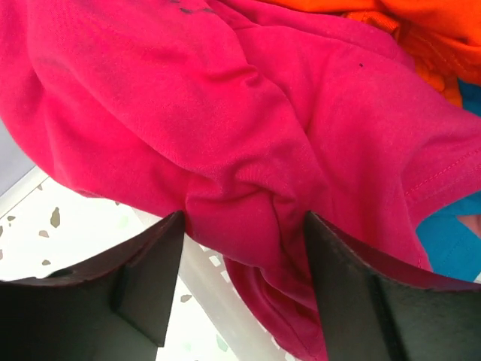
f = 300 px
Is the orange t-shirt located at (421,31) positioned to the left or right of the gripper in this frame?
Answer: Right.
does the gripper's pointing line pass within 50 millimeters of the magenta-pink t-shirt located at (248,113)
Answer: Yes.
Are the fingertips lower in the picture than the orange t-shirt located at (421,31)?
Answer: Yes.
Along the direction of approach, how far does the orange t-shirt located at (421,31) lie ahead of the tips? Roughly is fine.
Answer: Roughly 101 millimeters ahead of the tips.
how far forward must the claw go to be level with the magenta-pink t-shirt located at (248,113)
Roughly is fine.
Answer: 36 millimeters from the fingertips.
